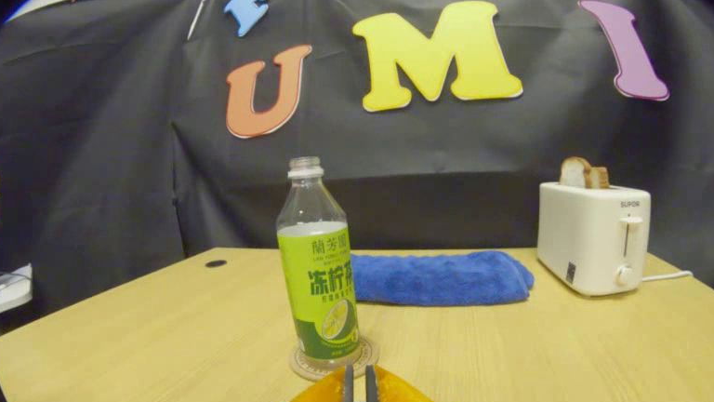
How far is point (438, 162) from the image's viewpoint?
67.4 cm

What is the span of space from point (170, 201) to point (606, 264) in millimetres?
1278

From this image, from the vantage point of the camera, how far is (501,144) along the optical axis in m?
0.603

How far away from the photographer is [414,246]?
2.448 feet

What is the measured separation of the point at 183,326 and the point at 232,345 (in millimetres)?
124

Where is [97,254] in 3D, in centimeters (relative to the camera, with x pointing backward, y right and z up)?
(-75.5, -89.4, -14.8)

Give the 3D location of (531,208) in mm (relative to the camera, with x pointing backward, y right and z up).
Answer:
(-600, 381, -3)

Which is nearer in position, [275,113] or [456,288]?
[456,288]

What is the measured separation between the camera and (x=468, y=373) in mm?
227

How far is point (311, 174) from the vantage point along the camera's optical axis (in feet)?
0.869

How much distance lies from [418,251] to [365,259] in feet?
0.576

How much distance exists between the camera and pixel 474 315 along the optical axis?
34.6cm

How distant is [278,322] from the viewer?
14.80 inches

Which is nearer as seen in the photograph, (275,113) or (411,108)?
(411,108)

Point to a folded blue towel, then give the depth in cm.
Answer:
(439, 278), 47.0 cm

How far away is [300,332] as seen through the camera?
26.0 cm

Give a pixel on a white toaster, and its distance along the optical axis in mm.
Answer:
(594, 236), 331 mm

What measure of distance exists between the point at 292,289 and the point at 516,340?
0.249 m

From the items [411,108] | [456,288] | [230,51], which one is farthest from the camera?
[230,51]

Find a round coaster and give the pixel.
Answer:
(310, 372)

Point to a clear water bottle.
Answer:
[320, 266]
